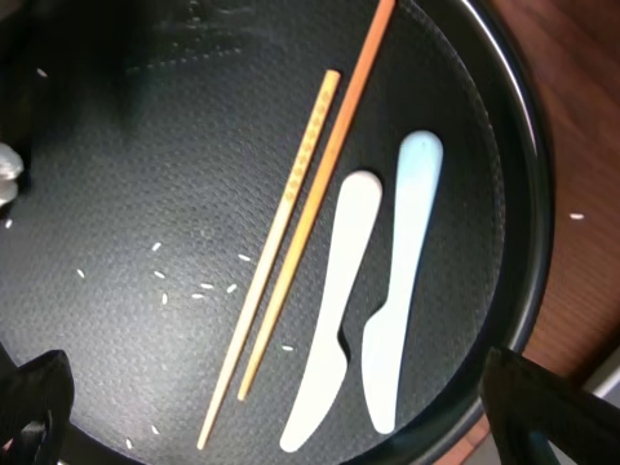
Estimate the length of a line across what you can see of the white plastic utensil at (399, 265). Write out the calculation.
Physical size ≈ 16.6 cm
Edge pixels: (372, 418), (423, 132)
Apparent size = sqrt((423 - 372)^2 + (418 - 132)^2) = 291 px
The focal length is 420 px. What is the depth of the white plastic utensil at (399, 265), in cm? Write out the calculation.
Distance = focal length * physical size / apparent size = 420 * 16.6 / 291 = 24.0 cm
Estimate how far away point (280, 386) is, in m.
0.253
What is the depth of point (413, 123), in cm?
22.2
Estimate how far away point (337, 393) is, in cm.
24.7
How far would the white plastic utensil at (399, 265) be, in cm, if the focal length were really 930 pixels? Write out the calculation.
Distance = focal length * physical size / apparent size = 930 * 16.6 / 291 = 53.1 cm
